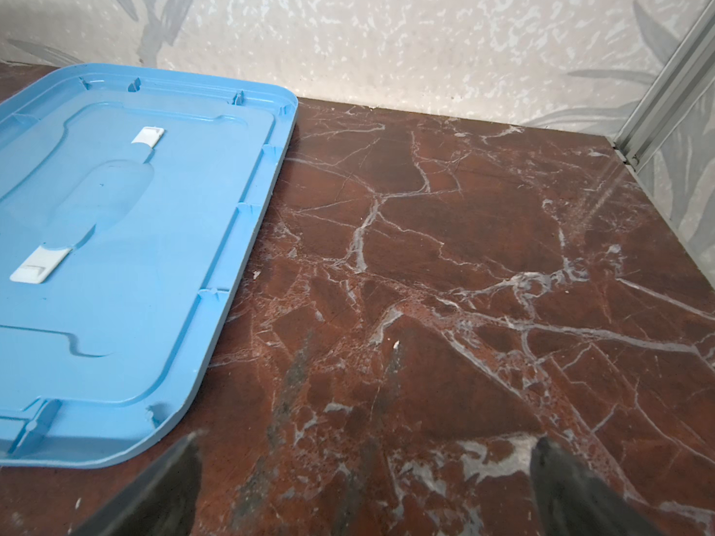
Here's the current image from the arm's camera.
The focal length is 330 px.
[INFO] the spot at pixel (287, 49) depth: 380 millimeters.
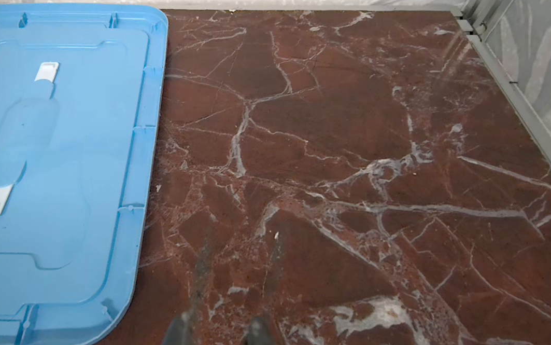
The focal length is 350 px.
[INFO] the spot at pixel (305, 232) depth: 286 millimeters.
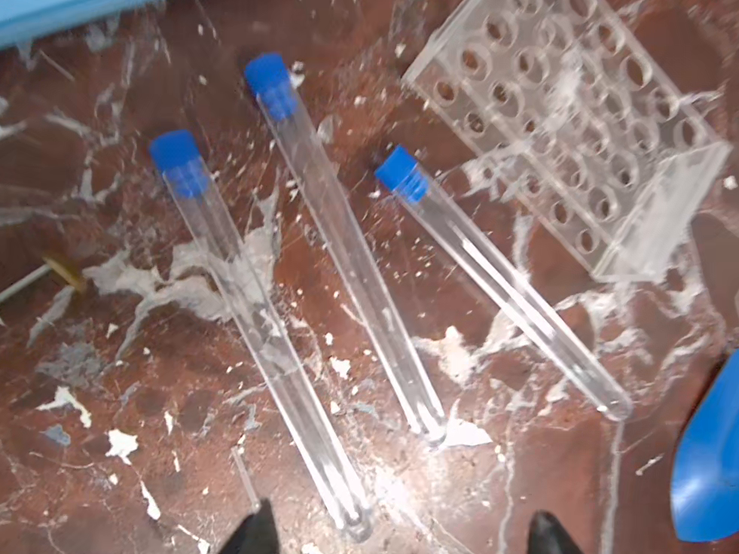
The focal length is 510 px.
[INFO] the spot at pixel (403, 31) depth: 221 millimeters.
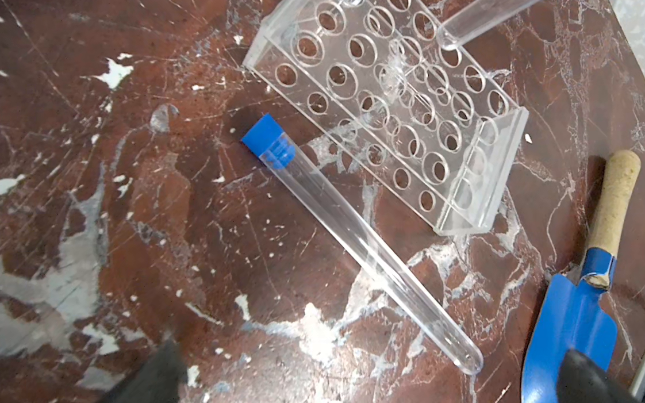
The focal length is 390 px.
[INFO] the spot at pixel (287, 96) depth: 182 millimeters.
